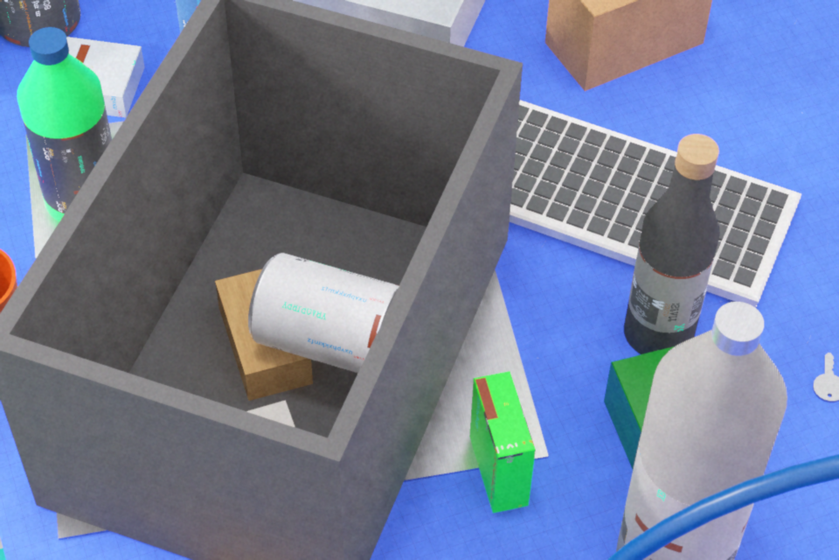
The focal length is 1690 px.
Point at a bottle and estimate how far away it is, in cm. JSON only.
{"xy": [62, 119], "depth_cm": 137.1}
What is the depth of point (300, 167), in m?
1.479
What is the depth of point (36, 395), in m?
1.166
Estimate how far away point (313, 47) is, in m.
1.352
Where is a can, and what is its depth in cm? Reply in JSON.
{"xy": [317, 311], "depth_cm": 129.0}
